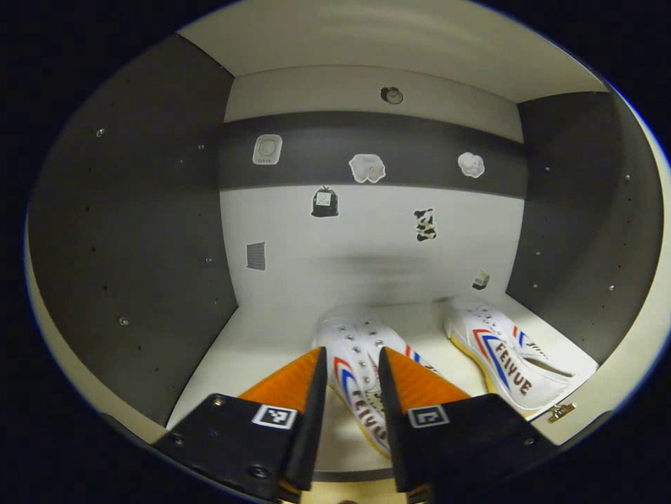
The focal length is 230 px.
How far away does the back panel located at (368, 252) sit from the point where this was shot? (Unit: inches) 12.2 inches
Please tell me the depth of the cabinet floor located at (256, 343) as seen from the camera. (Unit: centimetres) 24.5 centimetres
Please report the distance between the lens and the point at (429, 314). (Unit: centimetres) 29.8 centimetres
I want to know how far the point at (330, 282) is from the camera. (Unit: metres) 0.326 metres
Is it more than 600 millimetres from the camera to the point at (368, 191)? nope
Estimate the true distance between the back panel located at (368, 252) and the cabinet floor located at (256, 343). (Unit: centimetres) 20.4 centimetres
